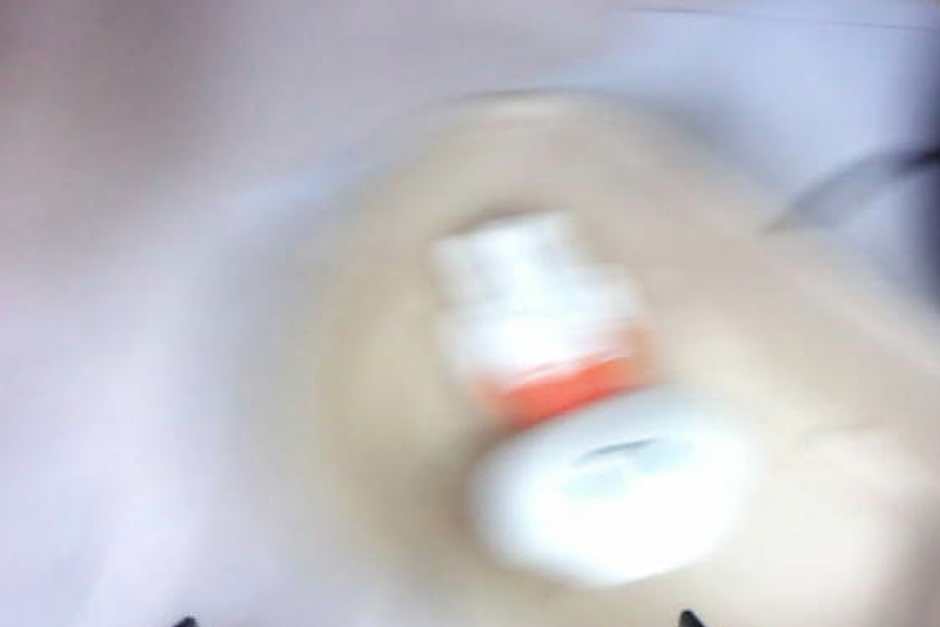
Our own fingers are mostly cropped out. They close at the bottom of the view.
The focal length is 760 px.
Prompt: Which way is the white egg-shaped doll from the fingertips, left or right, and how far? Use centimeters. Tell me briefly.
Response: Should be 2.9 centimetres to the right.

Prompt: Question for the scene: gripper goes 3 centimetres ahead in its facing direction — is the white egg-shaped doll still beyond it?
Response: Yep

